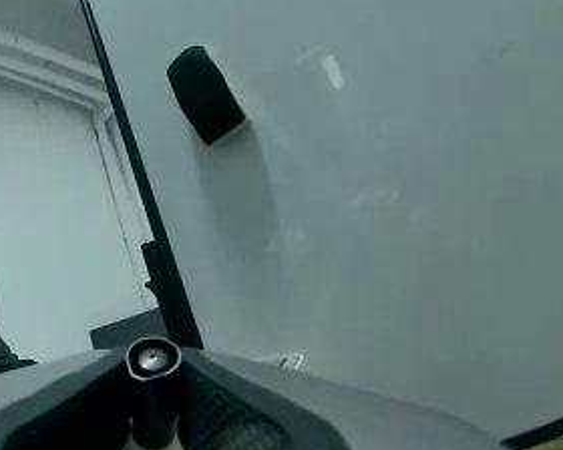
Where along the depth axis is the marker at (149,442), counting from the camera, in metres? 0.094 metres.
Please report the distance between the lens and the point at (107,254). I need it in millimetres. 1868 millimetres.
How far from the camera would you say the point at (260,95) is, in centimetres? 30.7 centimetres.
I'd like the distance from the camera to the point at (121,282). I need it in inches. 75.0 inches.
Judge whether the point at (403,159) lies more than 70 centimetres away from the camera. No.
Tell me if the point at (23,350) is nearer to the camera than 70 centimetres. No.
